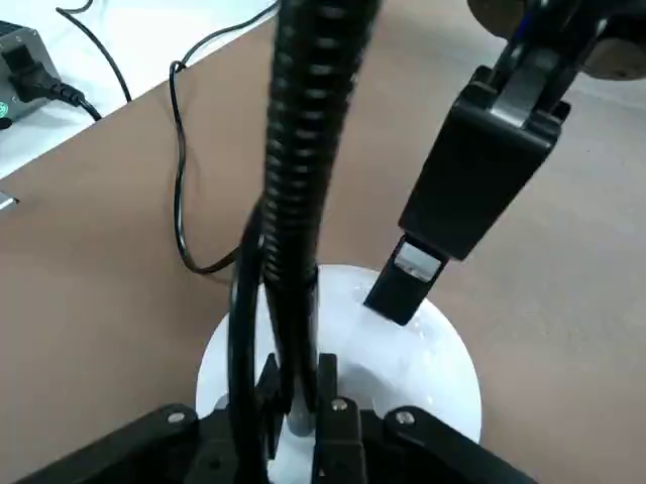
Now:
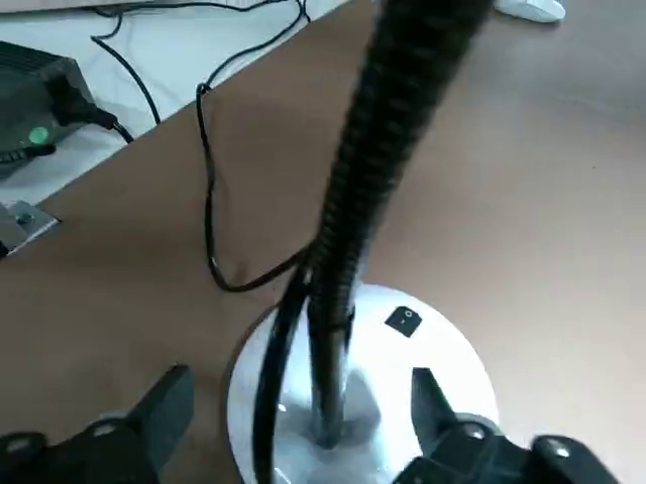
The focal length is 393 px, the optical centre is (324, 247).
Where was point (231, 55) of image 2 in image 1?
[211, 33]
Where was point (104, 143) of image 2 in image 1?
[70, 121]
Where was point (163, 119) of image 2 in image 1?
[133, 98]
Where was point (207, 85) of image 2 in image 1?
[182, 63]
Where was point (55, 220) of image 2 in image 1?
[11, 199]
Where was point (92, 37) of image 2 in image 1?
[58, 10]
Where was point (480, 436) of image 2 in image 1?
on the gripper
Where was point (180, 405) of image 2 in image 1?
on the gripper
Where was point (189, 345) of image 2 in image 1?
[153, 330]
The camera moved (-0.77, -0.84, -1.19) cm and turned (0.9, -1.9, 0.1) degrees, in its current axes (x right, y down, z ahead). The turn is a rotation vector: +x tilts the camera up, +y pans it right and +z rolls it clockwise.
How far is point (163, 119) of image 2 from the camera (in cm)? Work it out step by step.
Same point in image 1: (133, 98)
Lens distortion: small
With the camera's turn undone = (133, 98) rotated by (-0.9, 1.9, -0.1) degrees = (150, 108)
Parallax in x = 150 − 163 = -13 px
Pixels from centre = 150 − 324 = -174 px
Depth = (focal length × move right − pixels from centre × move ahead) / parallax = (393 × (-0.77) − (-174) × (-1.19)) / (-13) = (-302.61 − 207.06) / (-13) = -509.67 / (-13) = 39.2 cm
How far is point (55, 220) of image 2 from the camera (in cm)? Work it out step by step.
Same point in image 1: (11, 199)
Lens distortion: small
With the camera's turn undone = (11, 199) rotated by (-0.9, 1.9, -0.1) degrees = (32, 207)
Parallax in x = 32 − 55 = -23 px
Pixels from centre = 32 − 324 = -292 px
Depth = (focal length × move right − pixels from centre × move ahead) / parallax = (393 × (-0.77) − (-292) × (-1.19)) / (-23) = (-302.61 − 347.48) / (-23) = -650.09 / (-23) = 28.3 cm
